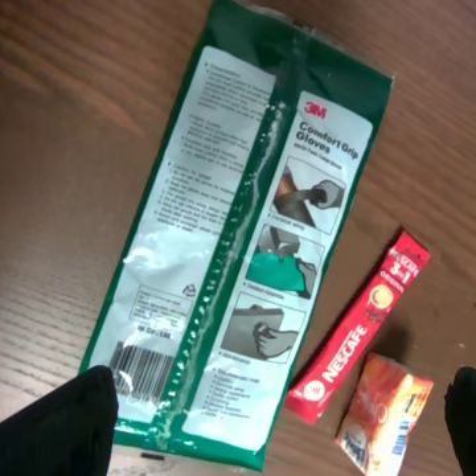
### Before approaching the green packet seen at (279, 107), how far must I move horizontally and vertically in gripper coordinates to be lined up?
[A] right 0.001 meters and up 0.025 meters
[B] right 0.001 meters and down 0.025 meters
A

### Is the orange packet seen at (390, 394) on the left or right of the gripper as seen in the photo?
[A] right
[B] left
A

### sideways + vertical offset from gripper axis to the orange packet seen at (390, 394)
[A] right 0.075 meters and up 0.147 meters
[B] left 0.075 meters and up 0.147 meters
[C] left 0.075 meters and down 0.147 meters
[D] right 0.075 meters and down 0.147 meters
D

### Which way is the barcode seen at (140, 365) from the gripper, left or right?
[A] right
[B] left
B

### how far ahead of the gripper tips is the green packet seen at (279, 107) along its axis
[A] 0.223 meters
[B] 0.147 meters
A

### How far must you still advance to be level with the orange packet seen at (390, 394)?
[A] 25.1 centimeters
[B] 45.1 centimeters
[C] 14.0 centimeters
C

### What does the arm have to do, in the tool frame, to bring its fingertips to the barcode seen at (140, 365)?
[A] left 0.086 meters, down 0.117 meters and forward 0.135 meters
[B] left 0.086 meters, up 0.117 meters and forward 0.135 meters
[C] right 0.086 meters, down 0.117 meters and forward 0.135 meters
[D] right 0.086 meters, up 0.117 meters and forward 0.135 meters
A

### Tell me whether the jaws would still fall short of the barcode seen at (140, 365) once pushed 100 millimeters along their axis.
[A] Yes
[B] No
A

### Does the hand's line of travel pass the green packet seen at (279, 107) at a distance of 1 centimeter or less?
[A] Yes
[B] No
B

